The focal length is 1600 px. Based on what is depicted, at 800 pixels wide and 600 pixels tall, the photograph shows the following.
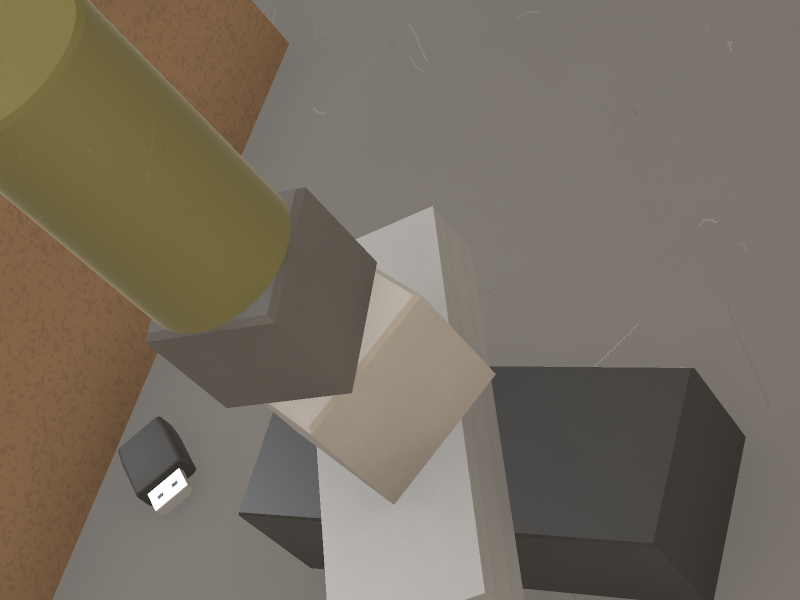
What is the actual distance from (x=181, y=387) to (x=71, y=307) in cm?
4.9

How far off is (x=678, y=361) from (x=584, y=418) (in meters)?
0.06

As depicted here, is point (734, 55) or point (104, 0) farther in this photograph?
point (104, 0)

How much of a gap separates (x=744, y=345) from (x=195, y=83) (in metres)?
0.24

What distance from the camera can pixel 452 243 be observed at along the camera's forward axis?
0.46 meters

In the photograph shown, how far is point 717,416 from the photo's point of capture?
42.4cm

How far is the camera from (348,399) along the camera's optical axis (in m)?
0.38

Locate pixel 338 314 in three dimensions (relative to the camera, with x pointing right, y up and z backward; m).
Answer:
(-0.014, -0.003, -0.371)

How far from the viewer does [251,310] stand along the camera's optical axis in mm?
352

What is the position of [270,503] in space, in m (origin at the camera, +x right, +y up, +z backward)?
(-0.037, -0.058, -0.459)

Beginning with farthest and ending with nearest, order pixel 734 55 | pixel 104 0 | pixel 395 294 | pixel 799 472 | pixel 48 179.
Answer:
pixel 104 0, pixel 734 55, pixel 799 472, pixel 395 294, pixel 48 179

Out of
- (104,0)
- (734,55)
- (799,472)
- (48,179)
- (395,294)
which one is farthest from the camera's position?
(104,0)

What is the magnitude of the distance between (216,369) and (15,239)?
0.18 metres

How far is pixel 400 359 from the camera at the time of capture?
1.261 feet

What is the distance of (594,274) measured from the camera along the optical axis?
0.50m

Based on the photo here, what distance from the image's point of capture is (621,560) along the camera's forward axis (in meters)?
0.41

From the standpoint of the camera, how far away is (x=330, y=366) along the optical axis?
0.36 m

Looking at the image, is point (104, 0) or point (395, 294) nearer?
point (395, 294)

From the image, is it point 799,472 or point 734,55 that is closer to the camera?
point 799,472

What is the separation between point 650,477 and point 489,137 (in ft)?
0.60

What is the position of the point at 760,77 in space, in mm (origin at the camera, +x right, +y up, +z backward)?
(114, 70, -505)

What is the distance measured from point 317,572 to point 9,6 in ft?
0.75

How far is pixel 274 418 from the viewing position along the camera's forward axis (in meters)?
0.48
